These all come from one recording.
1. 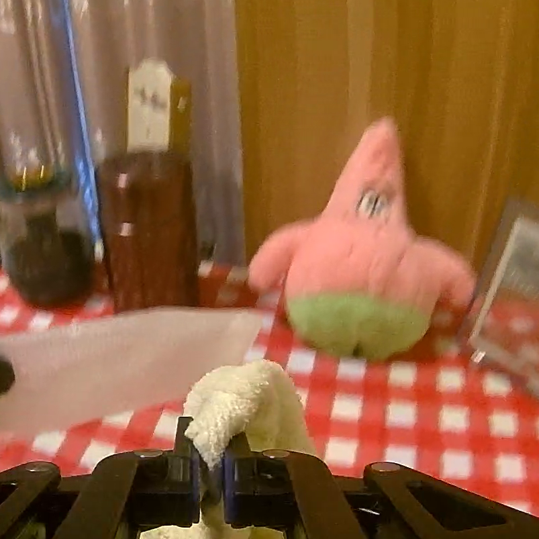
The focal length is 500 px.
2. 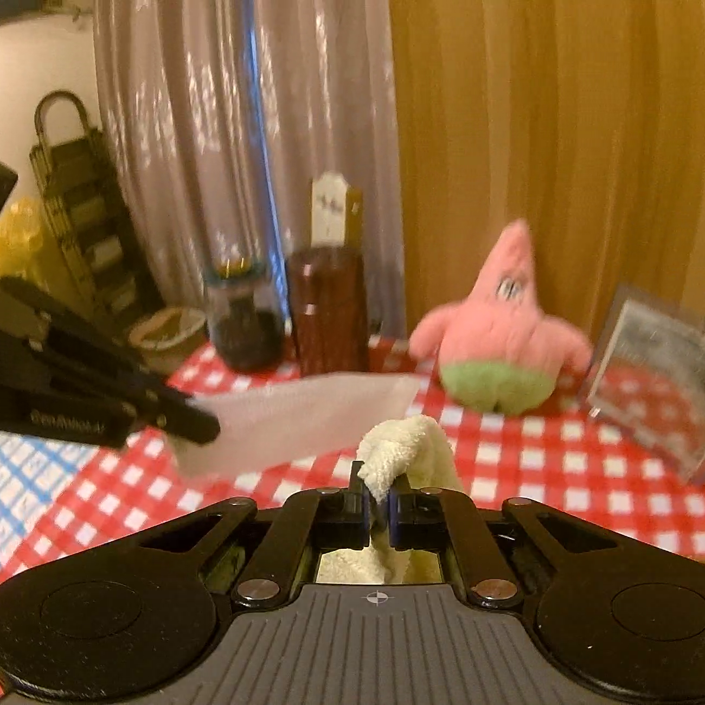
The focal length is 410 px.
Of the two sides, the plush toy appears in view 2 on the right.
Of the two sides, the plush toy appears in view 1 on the right.
